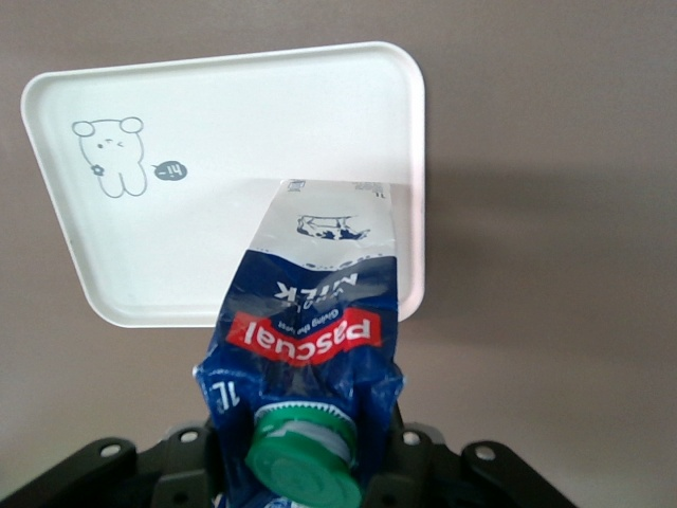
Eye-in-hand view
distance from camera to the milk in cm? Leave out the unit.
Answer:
12.6
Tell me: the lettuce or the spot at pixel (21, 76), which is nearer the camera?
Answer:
Not in this picture.
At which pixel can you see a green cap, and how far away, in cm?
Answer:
(302, 455), 10.1 cm
